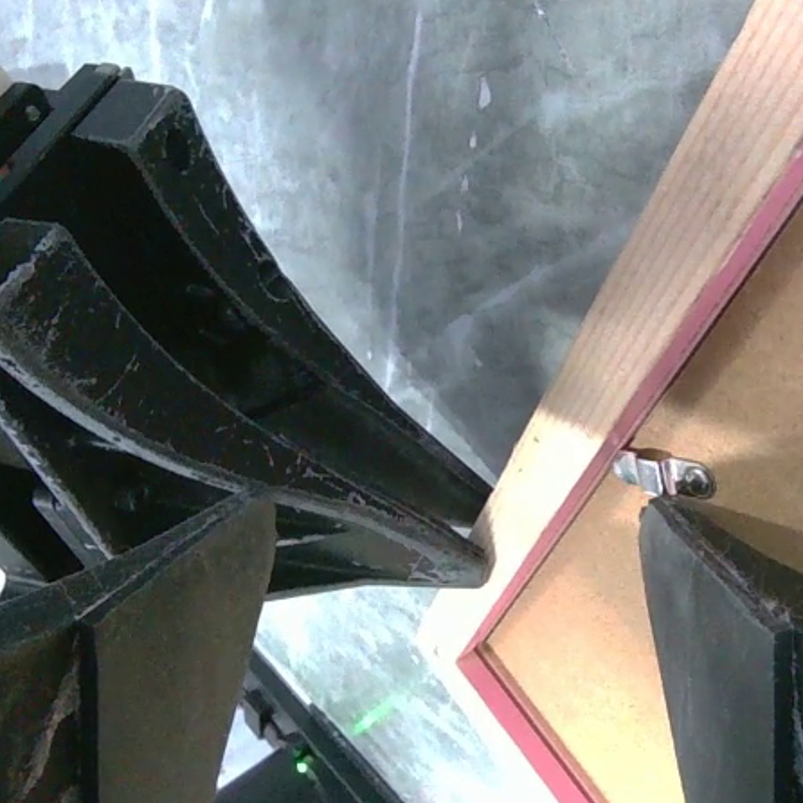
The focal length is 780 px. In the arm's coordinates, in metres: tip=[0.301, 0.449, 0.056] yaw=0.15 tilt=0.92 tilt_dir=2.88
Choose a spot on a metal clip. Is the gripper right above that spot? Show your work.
Metal clip: at (663, 474)
Spot straight below the gripper: (544, 464)
Error right in the image ≈ 0.023 m
Error up in the image ≈ 0.006 m
Image right, in the arm's axes = (cos(yaw), sin(yaw)) = (cos(0.15), sin(0.15)) = (0.989, 0.149)
Image up, in the arm's axes = (-sin(yaw), cos(yaw)) = (-0.149, 0.989)
Move = error right × image right + error up × image up = 0.023 × (0.989, 0.149) + 0.006 × (-0.149, 0.989) = (0.022, 0.009) m
Goal = tip + move = (0.301, 0.449) + (0.022, 0.009) = (0.323, 0.458) m
Length of the move = √(0.022² + 0.009²) = 0.024 m
Lined up (within 0.02 m)? 0.024 ≥ 0.02, so no
